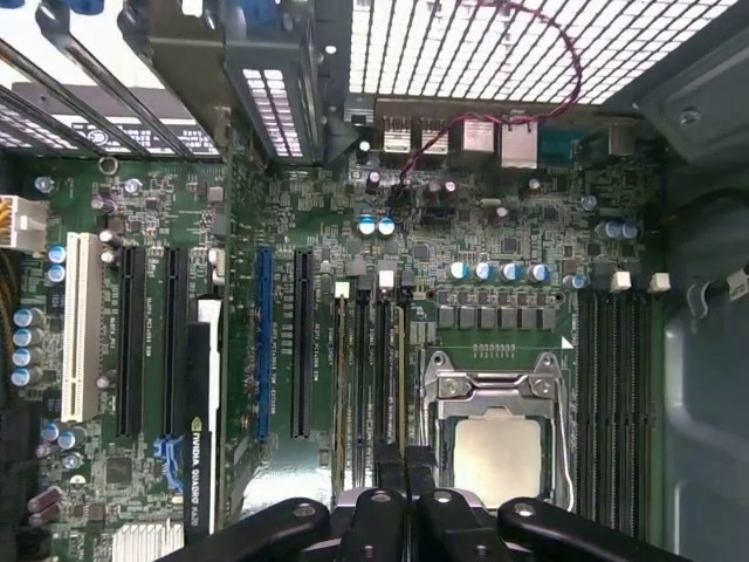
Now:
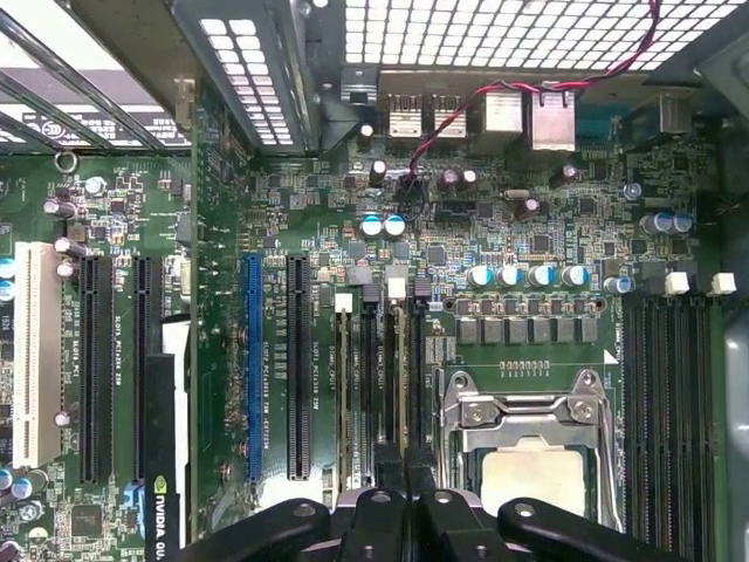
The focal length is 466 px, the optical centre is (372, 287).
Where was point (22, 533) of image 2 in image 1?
[64, 479]
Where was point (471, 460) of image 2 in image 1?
[446, 426]
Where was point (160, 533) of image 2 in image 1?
[196, 462]
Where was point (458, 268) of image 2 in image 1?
[439, 264]
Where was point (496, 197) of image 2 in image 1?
[473, 204]
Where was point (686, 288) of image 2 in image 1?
[628, 285]
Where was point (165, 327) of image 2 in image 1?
[200, 302]
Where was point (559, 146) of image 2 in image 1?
[524, 165]
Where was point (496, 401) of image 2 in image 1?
[469, 377]
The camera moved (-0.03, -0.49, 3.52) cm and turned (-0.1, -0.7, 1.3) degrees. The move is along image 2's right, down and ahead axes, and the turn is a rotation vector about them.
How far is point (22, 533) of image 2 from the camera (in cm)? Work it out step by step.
Match in image 1: (64, 479)
Lens distortion: small
Without the rotation = (64, 479) rotated by (0.1, 0.7, -1.3) degrees = (77, 483)
Parallax in x = 77 − 22 = 55 px
Pixels from centre = 77 − 372 = -295 px
Depth = (focal length × move right − pixels from centre × move ahead) ÷ parallax = (466 × (-0.03) − (-295) × 3.52) ÷ 55 = (-13.98 − (-1038.4)) ÷ 55 = 1024.42 ÷ 55 = 18.6 cm
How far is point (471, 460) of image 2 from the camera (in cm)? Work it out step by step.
Match in image 1: (446, 426)
Lens distortion: small
Without the rotation = (446, 426) rotated by (0.1, 0.7, -1.3) degrees = (455, 424)
Parallax in y = 424 − 460 = -36 px
Pixels from centre = 424 − 287 = 137 px
Depth = (focal length × move down − pixels from centre × move ahead) ÷ parallax = (466 × (-0.49) − 137 × 3.52) ÷ (-36) = (-228.34 − 482.24) ÷ (-36) = -710.58 ÷ (-36) = 19.7 cm
